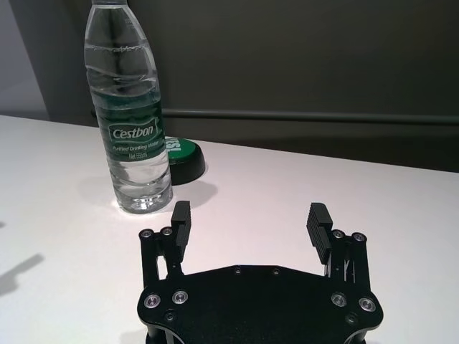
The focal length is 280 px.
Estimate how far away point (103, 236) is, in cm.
28.0
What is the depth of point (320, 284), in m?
0.107
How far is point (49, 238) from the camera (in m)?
0.277
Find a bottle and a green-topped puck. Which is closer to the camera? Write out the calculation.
Bottle: pixel (122, 74), depth: about 23.7 cm
Green-topped puck: pixel (187, 163), depth: about 36.3 cm
Comparison: 23.7 < 36.3
Closer to the camera: bottle
